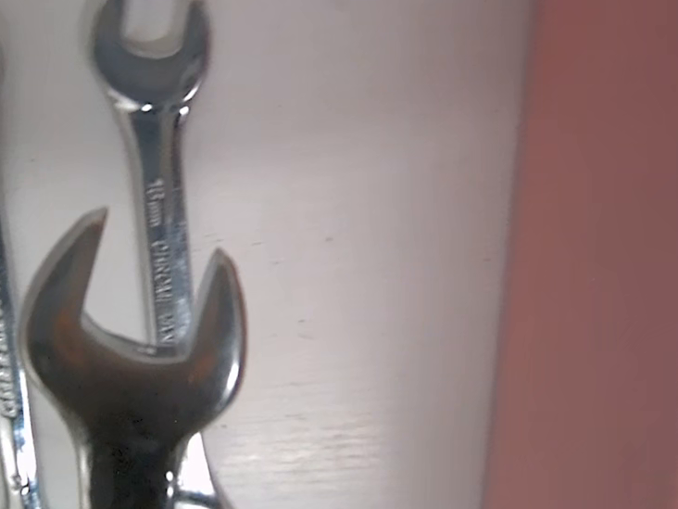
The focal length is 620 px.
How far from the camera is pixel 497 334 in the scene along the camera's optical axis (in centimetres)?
19.4

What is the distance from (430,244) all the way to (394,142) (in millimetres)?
28

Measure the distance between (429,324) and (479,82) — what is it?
0.201 feet

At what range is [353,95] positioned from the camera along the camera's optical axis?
17.5 centimetres

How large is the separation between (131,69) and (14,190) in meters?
0.048

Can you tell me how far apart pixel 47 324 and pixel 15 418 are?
4.92 inches

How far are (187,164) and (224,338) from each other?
3.90 inches

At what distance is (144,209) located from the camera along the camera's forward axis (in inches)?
6.74

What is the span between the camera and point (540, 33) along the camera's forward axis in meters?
0.175

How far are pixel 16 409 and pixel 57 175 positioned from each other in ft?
0.236

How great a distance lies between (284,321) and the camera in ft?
0.605

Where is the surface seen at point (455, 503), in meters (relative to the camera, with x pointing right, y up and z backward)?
(0.031, -0.070, -0.204)

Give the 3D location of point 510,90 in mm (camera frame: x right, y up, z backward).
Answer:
(39, 39, -181)

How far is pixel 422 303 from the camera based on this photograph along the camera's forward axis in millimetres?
189

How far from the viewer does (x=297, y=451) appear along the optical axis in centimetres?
19.3

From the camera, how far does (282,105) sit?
0.565 ft

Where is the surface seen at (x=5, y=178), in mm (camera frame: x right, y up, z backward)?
(-96, 22, -163)

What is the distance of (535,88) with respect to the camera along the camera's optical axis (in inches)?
6.98
